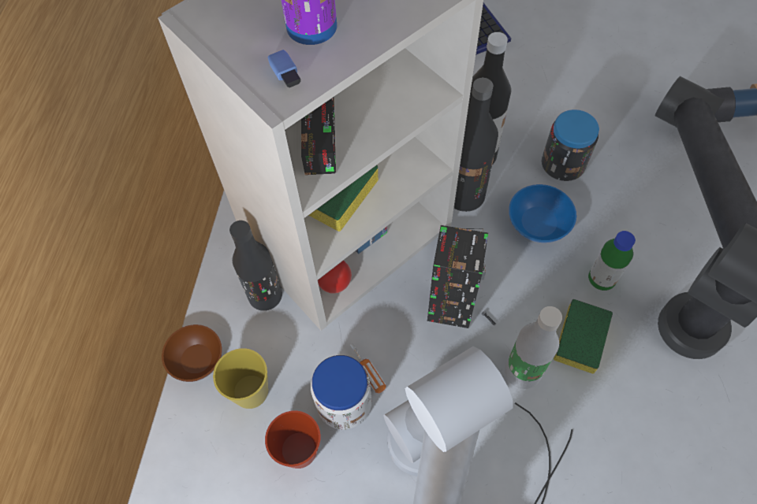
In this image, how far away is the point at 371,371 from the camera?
1.140 metres

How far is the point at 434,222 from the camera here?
1.278 m

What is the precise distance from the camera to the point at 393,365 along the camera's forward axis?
45.91 inches

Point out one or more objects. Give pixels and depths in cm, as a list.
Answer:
- box [456,276]: 103.2 cm
- screwdriver [372,372]: 113.9 cm

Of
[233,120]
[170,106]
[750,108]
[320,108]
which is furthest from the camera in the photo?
[170,106]

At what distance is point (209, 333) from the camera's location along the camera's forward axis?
1.173 metres

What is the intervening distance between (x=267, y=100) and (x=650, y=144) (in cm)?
90.7

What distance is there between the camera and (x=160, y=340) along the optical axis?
1502mm

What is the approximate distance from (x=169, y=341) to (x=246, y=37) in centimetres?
57.9

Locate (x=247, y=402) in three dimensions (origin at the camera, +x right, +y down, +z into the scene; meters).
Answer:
(-0.200, 0.232, 1.082)

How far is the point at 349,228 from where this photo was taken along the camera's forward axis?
1.069 metres

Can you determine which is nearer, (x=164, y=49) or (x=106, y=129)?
(x=106, y=129)

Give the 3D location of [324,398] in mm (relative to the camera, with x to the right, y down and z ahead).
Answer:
(-79, 214, 1024)

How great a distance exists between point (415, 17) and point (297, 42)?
0.441 feet

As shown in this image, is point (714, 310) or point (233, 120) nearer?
point (233, 120)

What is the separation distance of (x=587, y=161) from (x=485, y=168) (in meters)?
0.226

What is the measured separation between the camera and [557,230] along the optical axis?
1.273m

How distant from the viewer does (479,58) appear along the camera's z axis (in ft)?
4.857
